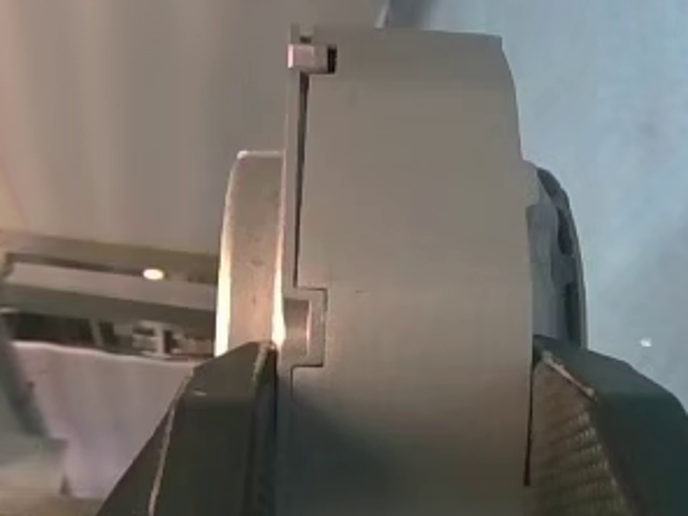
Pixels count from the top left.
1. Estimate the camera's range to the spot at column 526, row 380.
Roughly 91 mm from the viewpoint.
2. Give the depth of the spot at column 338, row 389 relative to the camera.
Somewhere near 89 mm.
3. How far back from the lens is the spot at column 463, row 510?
91 mm or so.
